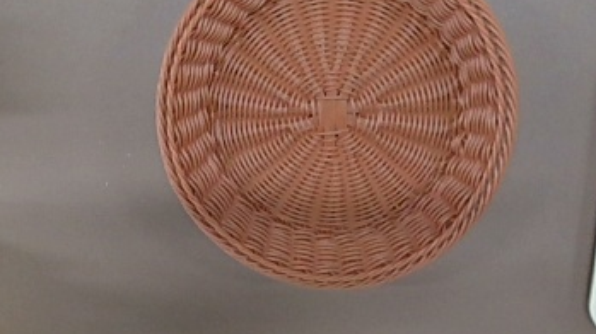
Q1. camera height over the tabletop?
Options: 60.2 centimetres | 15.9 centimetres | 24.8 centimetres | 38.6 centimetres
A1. 60.2 centimetres

